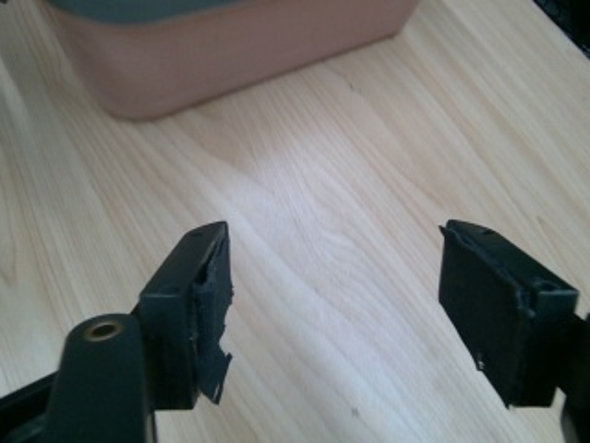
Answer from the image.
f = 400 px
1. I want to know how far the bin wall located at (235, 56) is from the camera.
Close to 22.4 centimeters.
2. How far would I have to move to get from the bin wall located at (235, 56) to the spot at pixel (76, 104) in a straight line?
My estimate is 9.5 centimeters.
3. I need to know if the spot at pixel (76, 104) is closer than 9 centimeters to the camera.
No.
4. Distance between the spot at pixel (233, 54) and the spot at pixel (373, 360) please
About 18.1 centimeters.
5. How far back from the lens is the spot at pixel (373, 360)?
Maybe 20.5 centimeters.
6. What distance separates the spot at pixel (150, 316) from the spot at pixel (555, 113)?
Looks like 36.2 centimeters.
